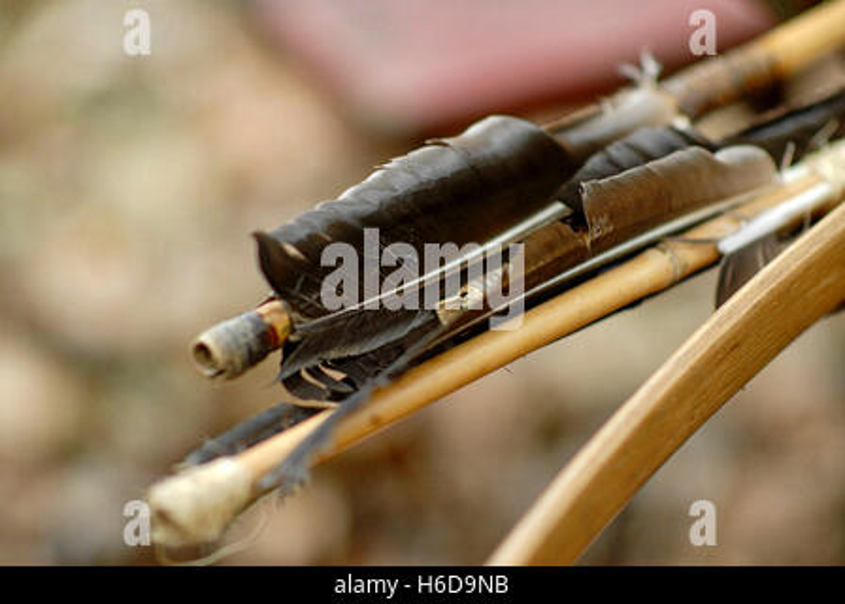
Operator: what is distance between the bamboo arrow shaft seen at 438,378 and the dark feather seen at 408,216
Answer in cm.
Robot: around 4.7 cm
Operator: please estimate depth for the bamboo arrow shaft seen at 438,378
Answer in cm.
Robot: around 36.5 cm
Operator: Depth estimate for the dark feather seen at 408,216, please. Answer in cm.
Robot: around 38.6 cm
